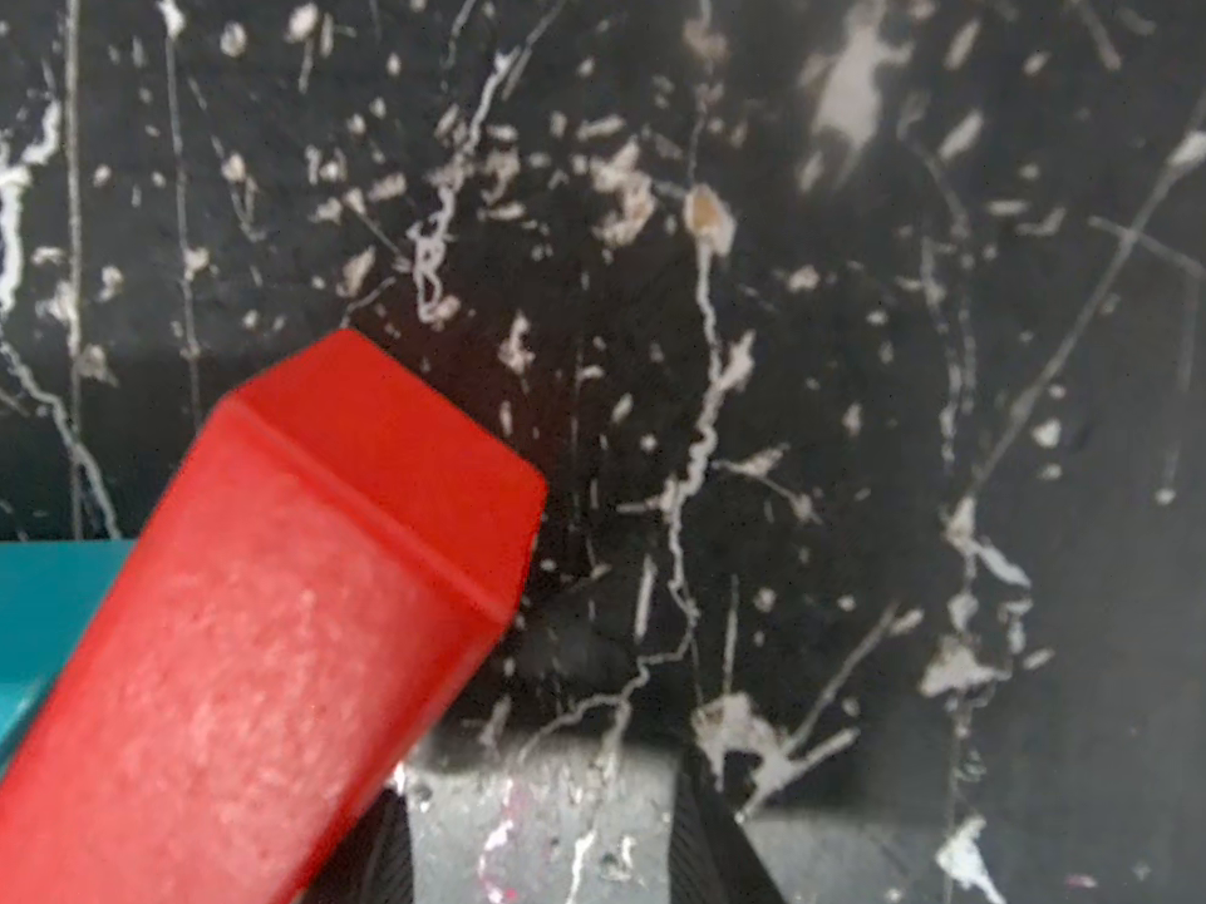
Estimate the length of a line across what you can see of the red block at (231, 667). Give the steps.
Real span ~ 2.8 cm
Opposite edges: (115, 580), (384, 782)
Apparent span = sqrt((384 - 115)**2 + (782 - 580)**2) = 336 px
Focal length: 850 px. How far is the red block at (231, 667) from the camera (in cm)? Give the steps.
Distance from the camera = focal length * real span / apparent span = 850 * 2.8 / 336 = 7.1 cm
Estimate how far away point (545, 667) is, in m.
0.101
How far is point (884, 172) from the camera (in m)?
0.084
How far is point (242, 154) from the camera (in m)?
0.092
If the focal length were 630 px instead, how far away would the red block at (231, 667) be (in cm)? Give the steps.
Distance from the camera = focal length * real span / apparent span = 630 * 2.8 / 336 = 5.2 cm
